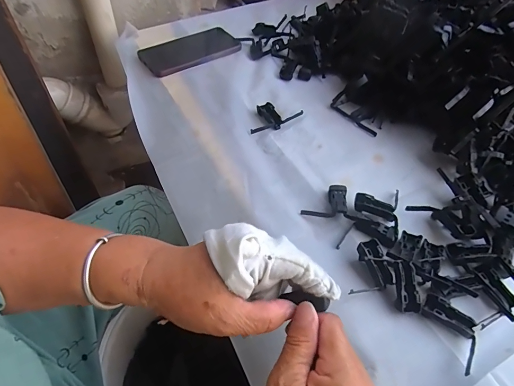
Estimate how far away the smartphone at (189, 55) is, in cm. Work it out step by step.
Edges: (146, 66), (238, 39)
Actual size across the view ≈ 16.5 cm
Size in the image = √((238 - 146)² + (66 - 39)²) = 96 px
Focal length ≈ 330 px
Distance = focal length · actual size / size in the image = 330 · 16.5 / 96 = 56.7 cm
